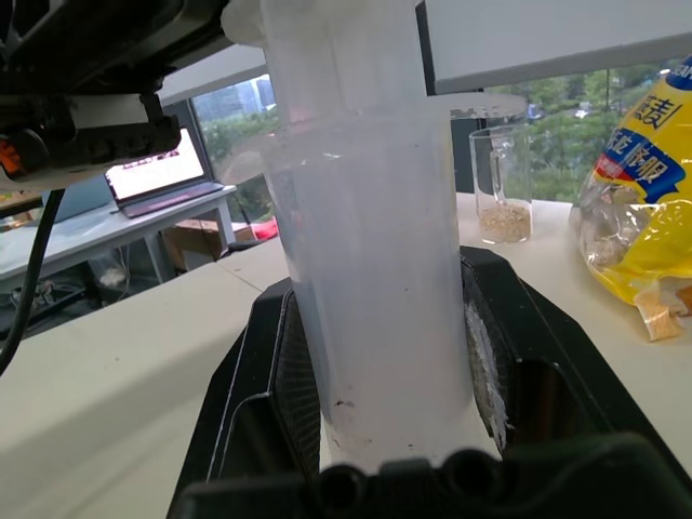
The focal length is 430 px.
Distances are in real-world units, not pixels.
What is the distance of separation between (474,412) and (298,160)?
5.9 cm

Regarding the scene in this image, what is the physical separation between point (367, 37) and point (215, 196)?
118.4 centimetres

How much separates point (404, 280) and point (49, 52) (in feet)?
0.27

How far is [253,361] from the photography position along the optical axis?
0.220 feet

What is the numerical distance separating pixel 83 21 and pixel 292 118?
0.04 meters

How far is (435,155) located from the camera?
0.07 metres

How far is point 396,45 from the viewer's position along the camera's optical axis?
0.07 m

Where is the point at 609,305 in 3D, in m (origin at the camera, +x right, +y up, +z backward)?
(0.214, -0.038, -0.339)

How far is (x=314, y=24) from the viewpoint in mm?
68

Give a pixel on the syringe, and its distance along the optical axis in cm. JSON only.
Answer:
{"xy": [368, 281], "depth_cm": 7.4}

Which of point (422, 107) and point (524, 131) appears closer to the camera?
point (422, 107)

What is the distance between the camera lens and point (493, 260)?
8.0 cm

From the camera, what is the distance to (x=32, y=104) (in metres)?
0.09

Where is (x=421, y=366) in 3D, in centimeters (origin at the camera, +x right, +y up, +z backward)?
(1.5, -2.0, -8.0)

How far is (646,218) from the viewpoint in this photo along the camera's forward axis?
0.933 feet

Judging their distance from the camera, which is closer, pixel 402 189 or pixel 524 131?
pixel 402 189

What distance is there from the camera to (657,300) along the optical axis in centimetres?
28.0
